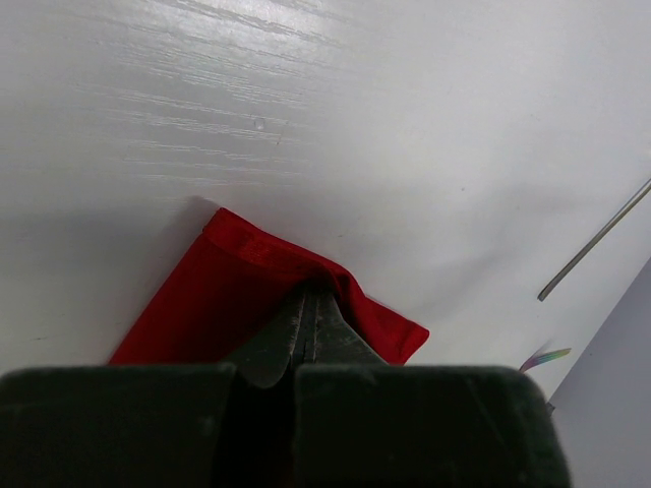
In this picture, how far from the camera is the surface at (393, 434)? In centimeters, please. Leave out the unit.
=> 3.0
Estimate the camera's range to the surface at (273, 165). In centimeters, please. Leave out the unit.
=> 11.8
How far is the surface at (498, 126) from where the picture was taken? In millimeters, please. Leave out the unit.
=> 174
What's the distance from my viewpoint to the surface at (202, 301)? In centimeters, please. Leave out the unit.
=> 12.5
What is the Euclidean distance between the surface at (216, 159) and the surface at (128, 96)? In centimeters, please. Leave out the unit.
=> 2.6
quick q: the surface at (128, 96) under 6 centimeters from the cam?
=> no
